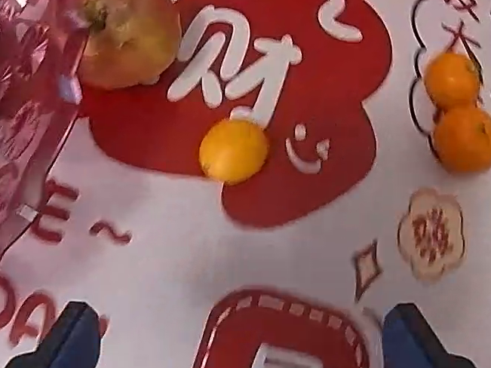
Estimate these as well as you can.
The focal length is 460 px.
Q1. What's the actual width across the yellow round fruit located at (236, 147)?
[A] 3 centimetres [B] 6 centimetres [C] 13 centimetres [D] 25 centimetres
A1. [A]

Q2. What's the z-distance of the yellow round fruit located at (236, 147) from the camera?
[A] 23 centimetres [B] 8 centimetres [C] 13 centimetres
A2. [A]

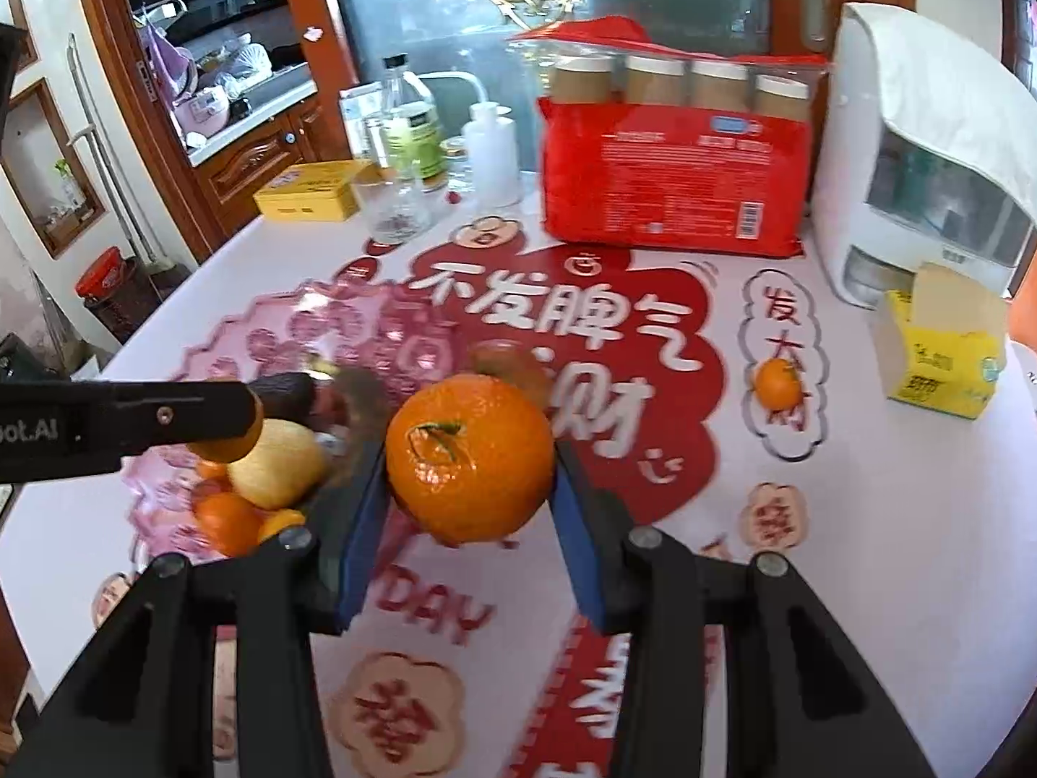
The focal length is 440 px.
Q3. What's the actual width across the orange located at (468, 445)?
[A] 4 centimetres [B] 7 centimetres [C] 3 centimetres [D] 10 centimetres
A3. [A]

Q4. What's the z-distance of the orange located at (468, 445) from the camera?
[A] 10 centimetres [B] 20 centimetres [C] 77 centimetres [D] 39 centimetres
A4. [A]

